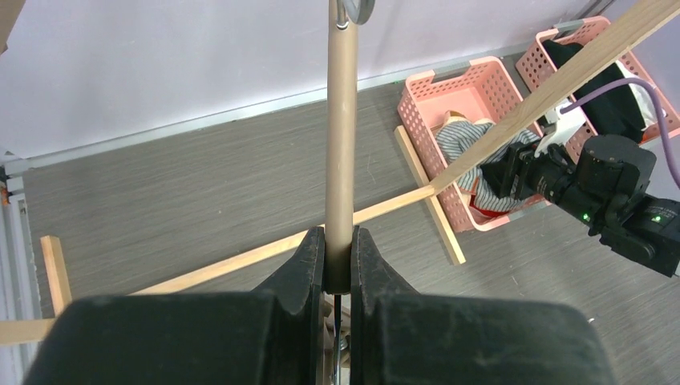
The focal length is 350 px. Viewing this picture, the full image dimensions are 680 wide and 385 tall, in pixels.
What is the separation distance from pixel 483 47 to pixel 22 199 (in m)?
0.92

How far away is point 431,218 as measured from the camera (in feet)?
2.06

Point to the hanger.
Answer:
(343, 129)

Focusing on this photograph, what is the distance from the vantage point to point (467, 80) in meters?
0.69

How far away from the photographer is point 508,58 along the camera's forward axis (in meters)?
0.78

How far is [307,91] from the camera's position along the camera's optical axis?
670mm

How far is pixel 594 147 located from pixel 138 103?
25.29 inches

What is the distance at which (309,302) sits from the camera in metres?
0.07

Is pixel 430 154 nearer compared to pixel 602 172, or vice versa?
pixel 602 172

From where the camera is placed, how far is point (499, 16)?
0.68 meters

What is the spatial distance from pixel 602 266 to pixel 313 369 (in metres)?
0.78

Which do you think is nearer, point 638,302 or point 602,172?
point 602,172

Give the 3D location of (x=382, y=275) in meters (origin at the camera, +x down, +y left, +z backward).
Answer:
(0.021, -0.011, -0.091)

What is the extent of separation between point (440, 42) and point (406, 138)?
8.51 inches

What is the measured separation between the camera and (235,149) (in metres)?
0.61

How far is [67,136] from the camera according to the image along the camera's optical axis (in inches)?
21.60

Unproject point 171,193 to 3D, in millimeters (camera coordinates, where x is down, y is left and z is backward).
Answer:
(-2, 279, -571)

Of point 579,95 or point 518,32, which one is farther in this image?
point 518,32
